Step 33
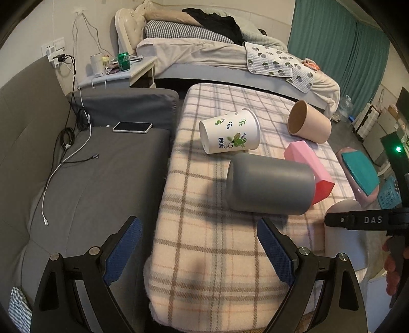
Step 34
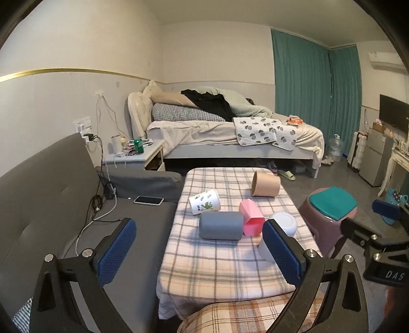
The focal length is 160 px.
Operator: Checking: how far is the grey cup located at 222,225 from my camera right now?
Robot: 0.34m
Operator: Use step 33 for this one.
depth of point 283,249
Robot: 0.07m
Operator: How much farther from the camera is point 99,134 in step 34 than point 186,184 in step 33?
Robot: 0.79m
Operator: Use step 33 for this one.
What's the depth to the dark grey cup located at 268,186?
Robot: 0.15m
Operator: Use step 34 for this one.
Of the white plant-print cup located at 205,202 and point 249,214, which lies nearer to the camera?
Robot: Point 249,214
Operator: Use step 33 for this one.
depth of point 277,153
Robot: 0.27m
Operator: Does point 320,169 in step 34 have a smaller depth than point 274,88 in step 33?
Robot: No
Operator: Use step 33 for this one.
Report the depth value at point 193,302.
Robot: 0.13m
